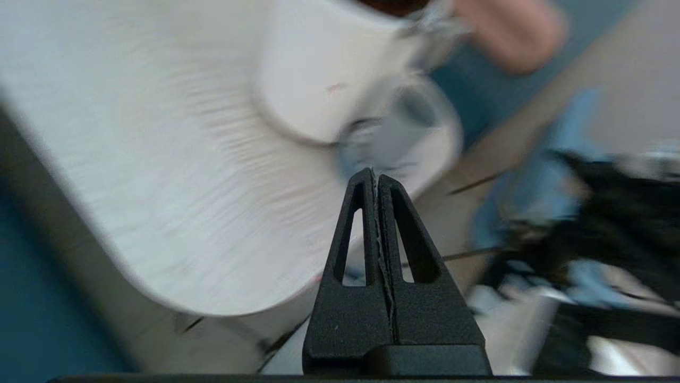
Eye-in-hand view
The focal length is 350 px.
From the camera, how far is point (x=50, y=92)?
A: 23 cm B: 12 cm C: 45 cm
C
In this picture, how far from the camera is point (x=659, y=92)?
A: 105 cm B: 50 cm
A
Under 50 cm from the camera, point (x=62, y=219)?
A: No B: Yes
A
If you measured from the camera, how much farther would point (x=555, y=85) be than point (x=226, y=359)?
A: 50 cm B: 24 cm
B
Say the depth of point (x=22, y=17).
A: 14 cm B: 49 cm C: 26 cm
B
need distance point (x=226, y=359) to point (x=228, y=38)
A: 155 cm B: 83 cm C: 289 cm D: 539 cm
B
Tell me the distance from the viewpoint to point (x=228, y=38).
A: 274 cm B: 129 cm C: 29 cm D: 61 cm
D
